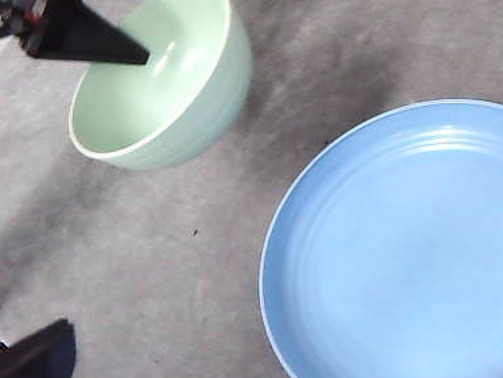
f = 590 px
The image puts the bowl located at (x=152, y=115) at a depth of 429 mm.
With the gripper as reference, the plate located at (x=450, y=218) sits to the right.
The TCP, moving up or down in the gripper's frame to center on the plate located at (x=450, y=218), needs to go 71 mm down.
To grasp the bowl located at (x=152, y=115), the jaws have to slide left.
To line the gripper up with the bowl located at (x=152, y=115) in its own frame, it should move 102 mm left and 31 mm down.
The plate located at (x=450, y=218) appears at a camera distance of 357 mm.
